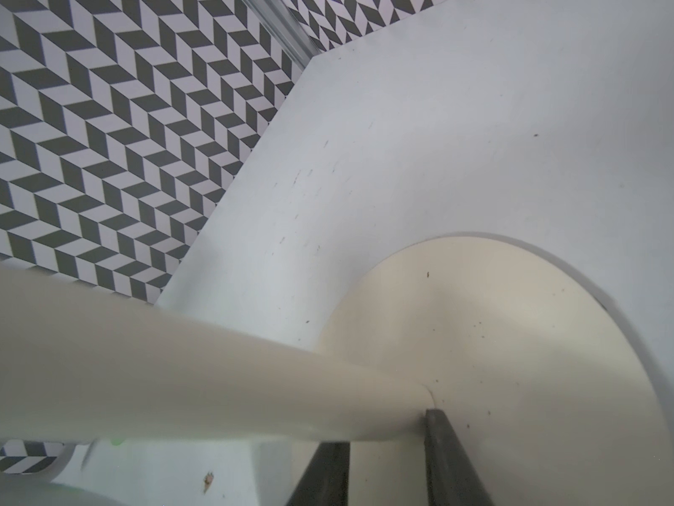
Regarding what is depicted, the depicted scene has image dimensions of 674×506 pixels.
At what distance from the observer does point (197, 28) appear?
43.2 centimetres

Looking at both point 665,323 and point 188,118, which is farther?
point 188,118

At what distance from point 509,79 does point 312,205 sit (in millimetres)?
161

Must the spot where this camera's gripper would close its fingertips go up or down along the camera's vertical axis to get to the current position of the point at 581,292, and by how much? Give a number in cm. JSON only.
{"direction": "up", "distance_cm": 4.0}

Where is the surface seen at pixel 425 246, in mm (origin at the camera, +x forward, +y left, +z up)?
(149, -49, 3)

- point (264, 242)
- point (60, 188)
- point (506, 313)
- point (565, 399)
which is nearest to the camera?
point (565, 399)

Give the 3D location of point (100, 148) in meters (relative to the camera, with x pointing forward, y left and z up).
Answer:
(0.410, 0.312, 0.129)

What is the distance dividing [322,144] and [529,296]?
0.239 meters

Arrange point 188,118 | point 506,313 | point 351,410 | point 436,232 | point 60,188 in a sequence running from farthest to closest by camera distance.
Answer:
point 188,118, point 60,188, point 436,232, point 506,313, point 351,410

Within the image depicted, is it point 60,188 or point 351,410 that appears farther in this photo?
point 60,188

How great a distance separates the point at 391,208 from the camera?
180mm

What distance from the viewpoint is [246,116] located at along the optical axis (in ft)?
1.636

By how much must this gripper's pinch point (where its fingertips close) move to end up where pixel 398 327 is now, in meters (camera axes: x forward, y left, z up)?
(0.052, -0.019, 0.017)

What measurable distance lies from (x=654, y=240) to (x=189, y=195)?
53.3cm

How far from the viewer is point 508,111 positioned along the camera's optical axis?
154 millimetres

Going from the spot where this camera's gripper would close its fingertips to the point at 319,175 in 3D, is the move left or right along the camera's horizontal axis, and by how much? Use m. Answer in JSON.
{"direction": "left", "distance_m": 0.028}

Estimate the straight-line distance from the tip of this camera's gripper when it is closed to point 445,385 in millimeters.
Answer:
40

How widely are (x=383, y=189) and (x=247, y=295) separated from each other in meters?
0.147

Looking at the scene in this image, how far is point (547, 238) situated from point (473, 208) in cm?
3.8

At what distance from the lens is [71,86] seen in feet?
1.246

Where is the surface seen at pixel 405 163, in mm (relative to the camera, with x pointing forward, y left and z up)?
(191, -48, 56)

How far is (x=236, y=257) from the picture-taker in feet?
1.012

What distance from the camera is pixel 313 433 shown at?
6.4cm

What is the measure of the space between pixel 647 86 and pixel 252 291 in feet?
0.871

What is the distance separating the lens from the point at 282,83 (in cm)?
51.3

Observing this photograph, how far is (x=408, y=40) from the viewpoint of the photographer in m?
0.280

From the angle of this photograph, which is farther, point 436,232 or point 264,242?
point 264,242
